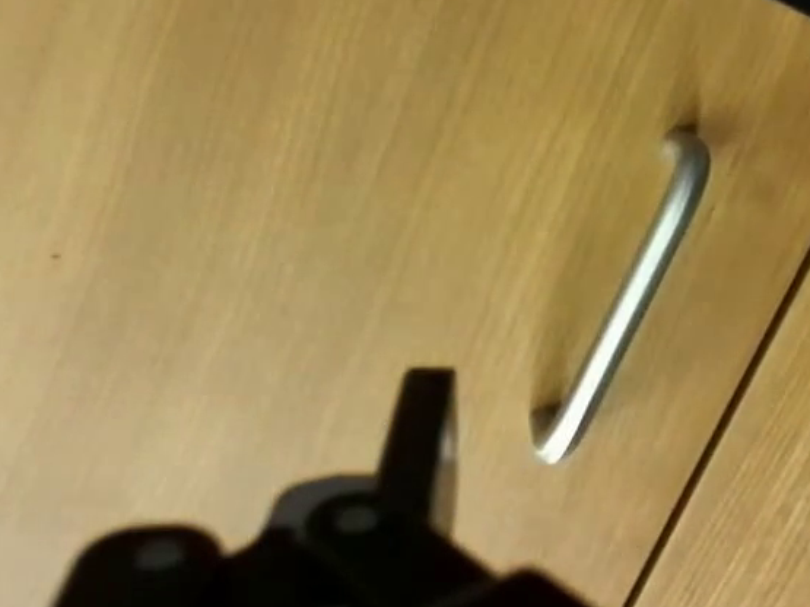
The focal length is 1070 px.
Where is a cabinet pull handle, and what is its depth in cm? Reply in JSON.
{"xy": [561, 419], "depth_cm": 30.0}
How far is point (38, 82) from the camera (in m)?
0.293
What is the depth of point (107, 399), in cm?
31.6
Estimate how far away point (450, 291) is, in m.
0.319
